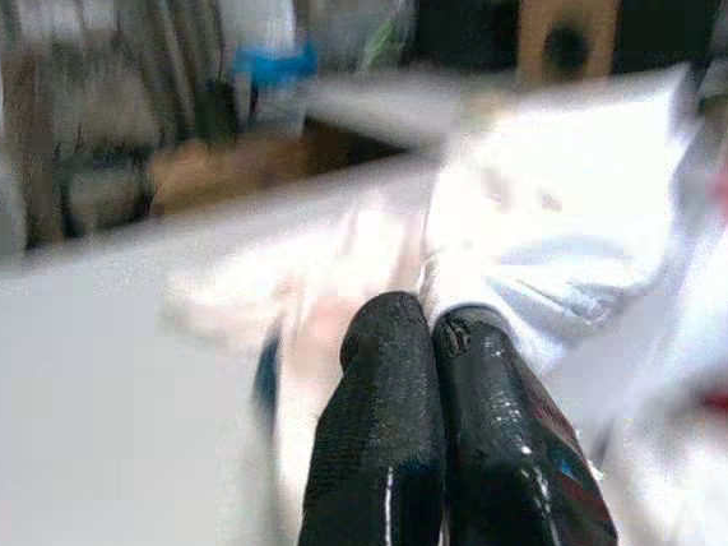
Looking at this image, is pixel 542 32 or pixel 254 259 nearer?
pixel 254 259

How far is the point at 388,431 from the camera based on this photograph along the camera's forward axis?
0.193 feet

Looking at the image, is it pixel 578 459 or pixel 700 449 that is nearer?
pixel 578 459

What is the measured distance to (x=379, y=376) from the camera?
66 millimetres

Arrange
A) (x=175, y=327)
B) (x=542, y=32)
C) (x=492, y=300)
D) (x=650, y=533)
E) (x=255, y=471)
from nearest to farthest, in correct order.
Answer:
1. (x=492, y=300)
2. (x=650, y=533)
3. (x=255, y=471)
4. (x=175, y=327)
5. (x=542, y=32)

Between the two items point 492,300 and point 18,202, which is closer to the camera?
point 492,300

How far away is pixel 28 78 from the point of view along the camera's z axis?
1036mm

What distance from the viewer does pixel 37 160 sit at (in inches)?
42.03

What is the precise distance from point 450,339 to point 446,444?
0.059 feet

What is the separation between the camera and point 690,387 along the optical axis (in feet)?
0.725

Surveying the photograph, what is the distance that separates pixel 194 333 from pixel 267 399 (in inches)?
4.33

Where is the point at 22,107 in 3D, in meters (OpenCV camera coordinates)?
(-0.666, -0.322, 1.036)

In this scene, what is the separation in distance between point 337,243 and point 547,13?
0.697 m

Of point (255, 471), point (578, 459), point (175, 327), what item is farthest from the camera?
point (175, 327)

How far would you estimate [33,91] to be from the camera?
1037 mm

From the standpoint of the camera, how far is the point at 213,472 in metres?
0.296

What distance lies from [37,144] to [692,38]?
48.66 inches

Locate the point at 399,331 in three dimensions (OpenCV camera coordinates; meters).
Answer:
(0.005, 0.008, 0.075)

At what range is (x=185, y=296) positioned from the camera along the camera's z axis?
455mm

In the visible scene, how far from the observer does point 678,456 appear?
219mm

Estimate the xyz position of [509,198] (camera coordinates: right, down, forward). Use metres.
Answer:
(0.044, -0.022, 0.154)

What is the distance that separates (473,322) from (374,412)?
2.6 cm

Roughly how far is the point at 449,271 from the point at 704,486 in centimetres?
18.8
